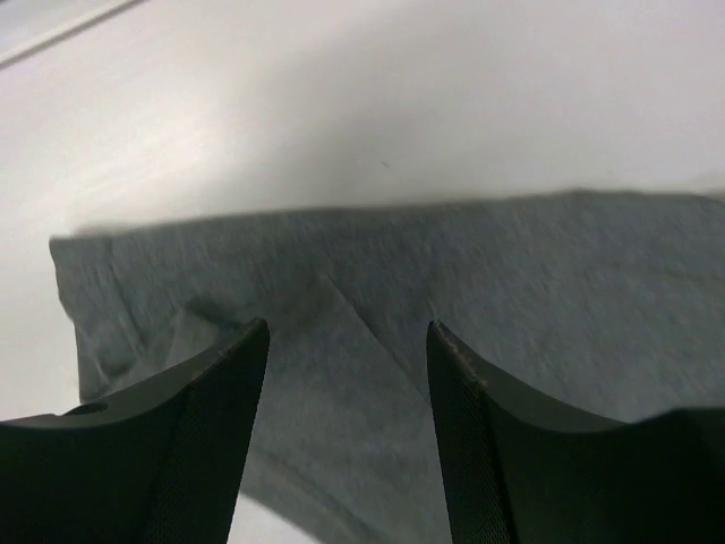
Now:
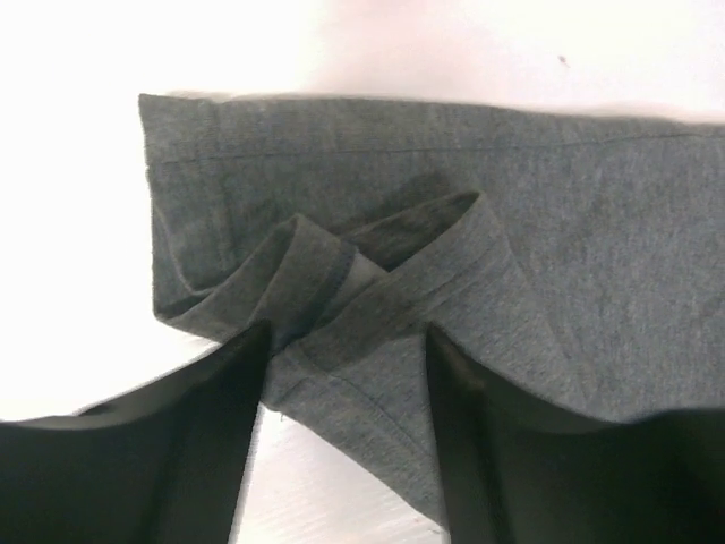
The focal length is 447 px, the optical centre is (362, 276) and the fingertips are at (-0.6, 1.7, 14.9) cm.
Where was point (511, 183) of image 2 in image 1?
[360, 262]
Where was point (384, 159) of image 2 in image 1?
[249, 259]
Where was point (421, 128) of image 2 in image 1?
[276, 231]
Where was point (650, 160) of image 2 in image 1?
[465, 231]
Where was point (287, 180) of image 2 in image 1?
[175, 285]
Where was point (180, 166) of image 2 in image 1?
[84, 287]
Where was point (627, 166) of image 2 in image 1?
[447, 237]
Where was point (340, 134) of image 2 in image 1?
[210, 245]
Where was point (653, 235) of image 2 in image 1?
[480, 289]
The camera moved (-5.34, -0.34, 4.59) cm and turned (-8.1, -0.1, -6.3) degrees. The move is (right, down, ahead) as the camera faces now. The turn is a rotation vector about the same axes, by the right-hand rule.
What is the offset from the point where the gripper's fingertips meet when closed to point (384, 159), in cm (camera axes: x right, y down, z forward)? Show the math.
Match in image 1: (249, 259)
Lens distortion: small
Corrected for the turn = (249, 259) rotated by (8.1, 0.1, 6.3) degrees = (254, 183)
Disparity in x = 254 - 384 = -130 px
Pixels from centre = 254 - 362 = -108 px
Depth = (focal length · move right - pixels from centre · move ahead) / disparity = (447 · (-5.34) - (-108) · 4.59) / (-130) = (-2386.98 - (-495.72)) / (-130) = -1891.26 / (-130) = 14.5 cm
Right of the camera = (x - centre x) · depth / focal length = (384 - 362) · 14.5 / 447 = 0.7 cm
Down from the camera = (y - centre y) · depth / focal length = (159 - 276) · 14.5 / 447 = -3.8 cm
Offset = (right, down, depth) - fingertips = (0.7, -3.8, 14.5) - (-0.6, 1.7, 14.9) = (1.3, -5.5, -0.4) cm
If I closed now, would that point be between the fingertips? no
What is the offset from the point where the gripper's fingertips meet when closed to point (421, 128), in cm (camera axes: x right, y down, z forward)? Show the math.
Match in image 1: (276, 231)
Lens distortion: small
Corrected for the turn = (276, 231) rotated by (8.1, 0.1, 6.3) degrees = (284, 156)
Disparity in x = 284 - 421 = -137 px
Pixels from centre = 284 - 362 = -78 px
Depth = (focal length · move right - pixels from centre · move ahead) / disparity = (447 · (-5.34) - (-78) · 4.59) / (-137) = (-2386.98 - (-358.02)) / (-137) = -2028.96 / (-137) = 14.8 cm
Right of the camera = (x - centre x) · depth / focal length = (421 - 362) · 14.8 / 447 = 2.0 cm
Down from the camera = (y - centre y) · depth / focal length = (128 - 276) · 14.8 / 447 = -4.9 cm
Offset = (right, down, depth) - fingertips = (2.0, -4.9, 14.8) - (-0.6, 1.7, 14.9) = (2.6, -6.6, -0.1) cm
If I closed now, would that point be between the fingertips? no
